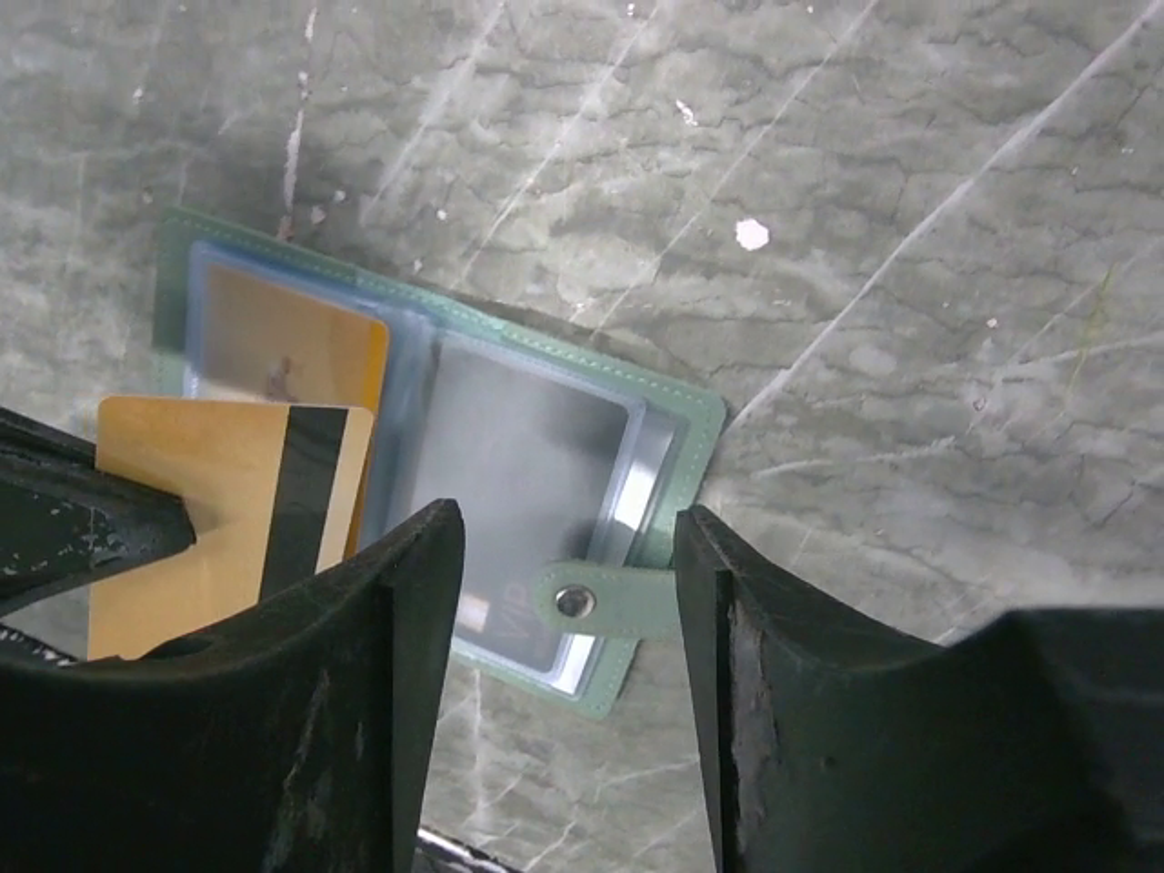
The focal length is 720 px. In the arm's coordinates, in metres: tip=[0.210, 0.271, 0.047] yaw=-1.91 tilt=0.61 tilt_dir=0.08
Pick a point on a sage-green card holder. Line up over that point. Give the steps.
Sage-green card holder: at (568, 450)
Where the gripper would land: (625, 450)
Error right in the image ≈ -0.015 m
Error up in the image ≈ -0.001 m
Image right, in the arm's axes = (cos(yaw), sin(yaw)) = (cos(-1.91), sin(-1.91)) = (-0.333, -0.943)
Image up, in the arm's axes = (-sin(yaw), cos(yaw)) = (0.943, -0.333)
Move = error right × image right + error up × image up = -0.015 × (-0.333, -0.943) + (-0.001) × (0.943, -0.333) = (0.004, 0.014) m
New position = tip + move = (0.210, 0.271) + (0.004, 0.014) = (0.214, 0.285) m
Length of the move = √(0.004² + 0.014²) = 0.015 m
Lined up before the move (within 0.02 m)? 0.015 < 0.02, so yes
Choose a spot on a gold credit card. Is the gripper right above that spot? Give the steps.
Gold credit card: at (268, 473)
Where the gripper would land: (625, 450)
Error right in the image ≈ -0.072 m
Error up in the image ≈ 0.003 m
Image right, in the arm's axes = (cos(yaw), sin(yaw)) = (cos(-1.91), sin(-1.91)) = (-0.333, -0.943)
Image up, in the arm's axes = (-sin(yaw), cos(yaw)) = (0.943, -0.333)
Move = error right × image right + error up × image up = -0.072 × (-0.333, -0.943) + 0.003 × (0.943, -0.333) = (0.027, 0.067) m
New position = tip + move = (0.210, 0.271) + (0.027, 0.067) = (0.237, 0.338) m
Length of the move = √(0.027² + 0.067²) = 0.072 m
Lined up (within 0.02 m)? 0.072 ≥ 0.02, so no
